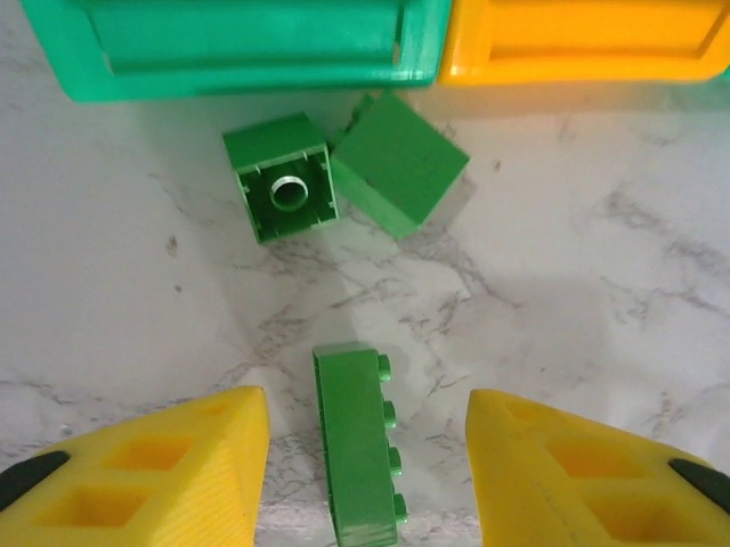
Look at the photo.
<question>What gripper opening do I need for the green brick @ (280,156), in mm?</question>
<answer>31 mm</answer>
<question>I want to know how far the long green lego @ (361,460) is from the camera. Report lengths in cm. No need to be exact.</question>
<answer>14 cm</answer>
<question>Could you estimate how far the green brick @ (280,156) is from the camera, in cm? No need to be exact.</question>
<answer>14 cm</answer>
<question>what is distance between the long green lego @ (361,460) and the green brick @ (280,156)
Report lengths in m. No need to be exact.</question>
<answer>0.10 m</answer>
